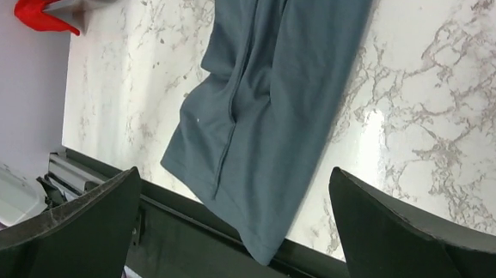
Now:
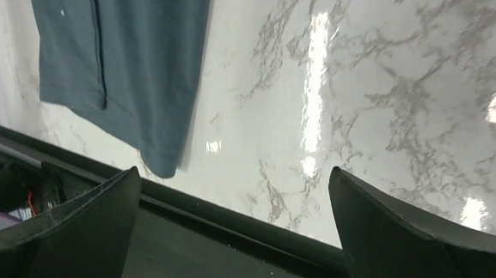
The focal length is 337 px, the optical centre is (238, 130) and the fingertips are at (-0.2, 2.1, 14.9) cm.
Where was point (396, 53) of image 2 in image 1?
[436, 121]
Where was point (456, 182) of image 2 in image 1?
[486, 222]
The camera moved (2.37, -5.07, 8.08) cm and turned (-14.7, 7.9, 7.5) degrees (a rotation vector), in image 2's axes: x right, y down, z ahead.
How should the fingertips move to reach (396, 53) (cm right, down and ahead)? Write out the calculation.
Match in image 1: (436, 121)
Lens distortion: small
Without the rotation = (436, 121) rotated by (14.7, -7.9, -7.5) degrees = (377, 13)
Disparity in y = 13 − 53 = -40 px
Pixels from centre = 13 − 130 = -117 px
Depth = (focal length × move down − pixels from centre × move ahead) ÷ disparity = (337 × (-5.07) − (-117) × 8.08) ÷ (-40) = (-1708.59 − (-945.36)) ÷ (-40) = -763.23 ÷ (-40) = 19.1 cm
Right of the camera = (x − centre x) × depth ÷ focal length = (396 − 238) × 19.1 ÷ 337 = 9.0 cm
Down from the camera = (y − centre y) × depth ÷ focal length = (53 − 130) × 19.1 ÷ 337 = -4.4 cm
From the fingertips = (right, down, depth) − fingertips = (9.0, -4.4, 19.1) − (-0.2, 2.1, 14.9) = (9.2, -6.5, 4.2) cm
Would closing now pinch that exact spot? no
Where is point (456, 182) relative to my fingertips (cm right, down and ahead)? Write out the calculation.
Match in image 1: (486, 222)
Lens distortion: small
Without the rotation = (486, 222) rotated by (14.7, -7.9, -7.5) degrees = (419, 103)
Disparity in y = 103 − 182 = -79 px
Pixels from centre = 103 − 130 = -27 px
Depth = (focal length × move down − pixels from centre × move ahead) ÷ disparity = (337 × (-5.07) − (-27) × 8.08) ÷ (-79) = (-1708.59 − (-218.16)) ÷ (-79) = -1490.43 ÷ (-79) = 18.9 cm
Right of the camera ≈ 12.4 cm
Down from the camera ≈ 3.0 cm
From the fingertips = (right, down, depth) − fingertips = (12.4, 3.0, 18.9) − (-0.2, 2.1, 14.9) = (12.6, 0.9, 4.0) cm
Would closing now pinch that exact spot? no
